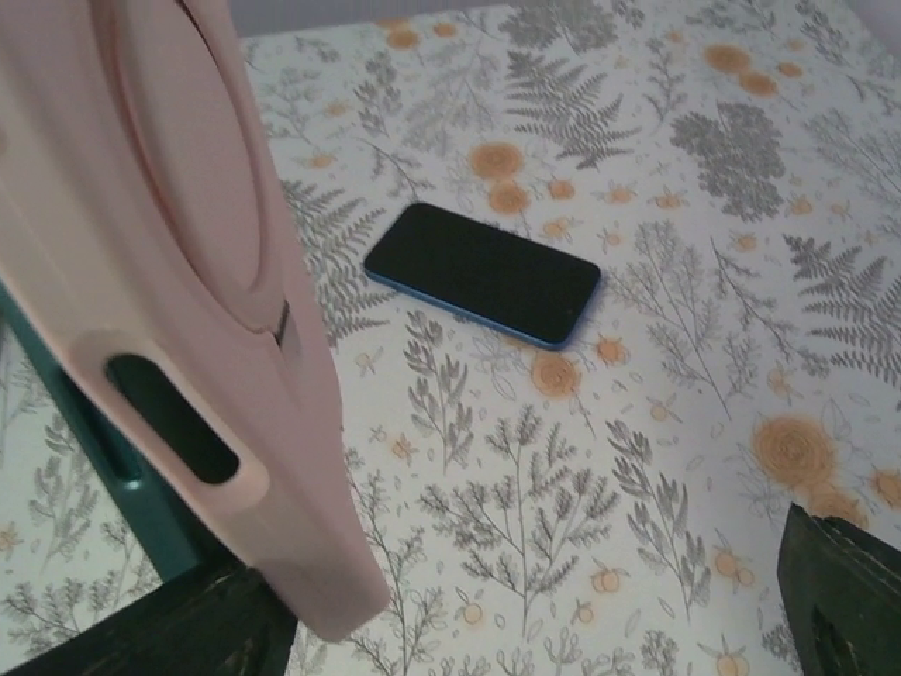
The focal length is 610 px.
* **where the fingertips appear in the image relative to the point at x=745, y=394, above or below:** below
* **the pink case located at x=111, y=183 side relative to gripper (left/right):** left
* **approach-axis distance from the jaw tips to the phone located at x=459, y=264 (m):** 0.305
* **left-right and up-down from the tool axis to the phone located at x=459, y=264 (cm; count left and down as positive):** 6.2, 5.1
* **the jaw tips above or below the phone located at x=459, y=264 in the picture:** below
